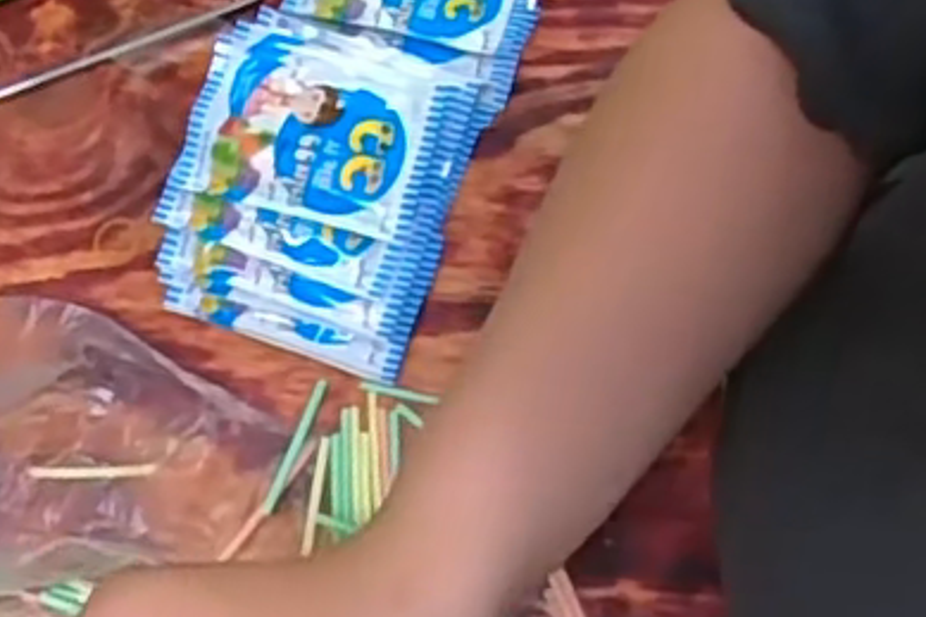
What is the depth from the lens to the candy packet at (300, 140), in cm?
56.4
